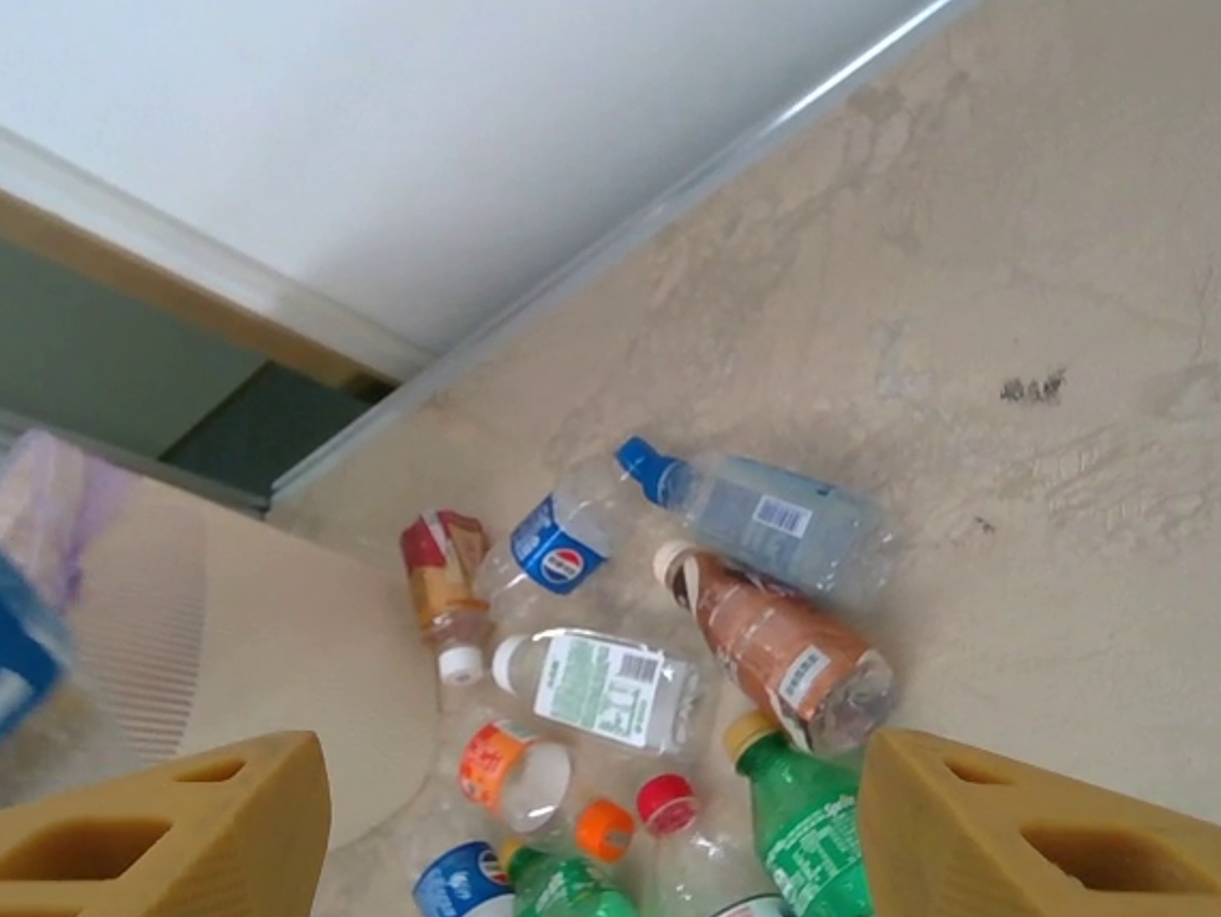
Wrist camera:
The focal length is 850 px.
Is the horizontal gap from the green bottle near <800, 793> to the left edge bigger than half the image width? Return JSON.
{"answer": "yes"}
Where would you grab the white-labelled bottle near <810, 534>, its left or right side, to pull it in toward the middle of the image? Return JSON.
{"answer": "left"}
